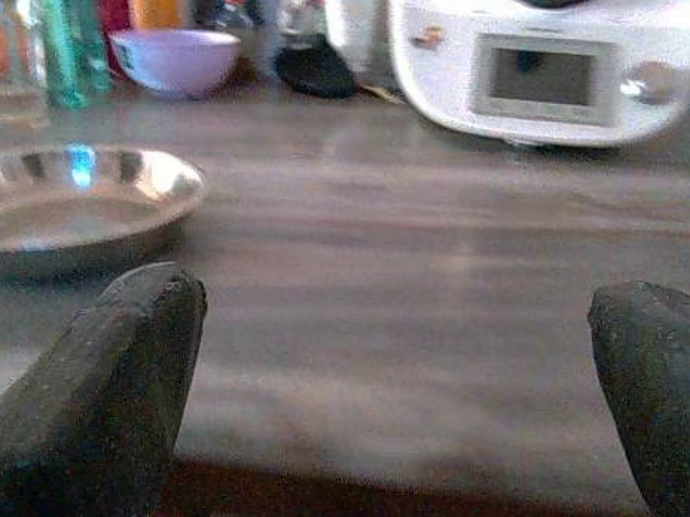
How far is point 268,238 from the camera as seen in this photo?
35.1 cm

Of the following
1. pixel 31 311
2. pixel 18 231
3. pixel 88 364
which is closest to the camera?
pixel 88 364

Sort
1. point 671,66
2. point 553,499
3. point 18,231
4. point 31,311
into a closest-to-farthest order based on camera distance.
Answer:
point 553,499, point 31,311, point 18,231, point 671,66

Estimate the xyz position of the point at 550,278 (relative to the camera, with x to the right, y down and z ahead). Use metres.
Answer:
(0.110, 0.011, 0.322)

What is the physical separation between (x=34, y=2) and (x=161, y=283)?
0.526 meters

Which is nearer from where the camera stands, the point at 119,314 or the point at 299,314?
the point at 119,314

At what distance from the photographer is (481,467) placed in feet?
0.665

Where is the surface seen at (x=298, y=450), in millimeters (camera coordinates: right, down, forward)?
(-16, 67, 209)

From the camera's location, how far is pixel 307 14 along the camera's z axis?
29.72 inches

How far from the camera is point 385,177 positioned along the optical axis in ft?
1.529

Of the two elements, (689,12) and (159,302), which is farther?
(689,12)

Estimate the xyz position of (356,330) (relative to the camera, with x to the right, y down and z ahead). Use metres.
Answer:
(0.005, 0.032, 0.266)

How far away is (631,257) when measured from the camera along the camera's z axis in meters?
0.352

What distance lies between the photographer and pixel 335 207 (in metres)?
0.400

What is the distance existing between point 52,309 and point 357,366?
5.68 inches

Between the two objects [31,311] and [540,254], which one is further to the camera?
[540,254]

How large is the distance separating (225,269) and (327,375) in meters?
0.103

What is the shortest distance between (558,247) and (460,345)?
13.5 cm

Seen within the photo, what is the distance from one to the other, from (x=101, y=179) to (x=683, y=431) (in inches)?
13.85

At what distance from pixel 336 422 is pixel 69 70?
20.47 inches

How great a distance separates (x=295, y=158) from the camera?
50.2 cm

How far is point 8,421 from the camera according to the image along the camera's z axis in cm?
6.0

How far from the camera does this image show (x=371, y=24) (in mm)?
748
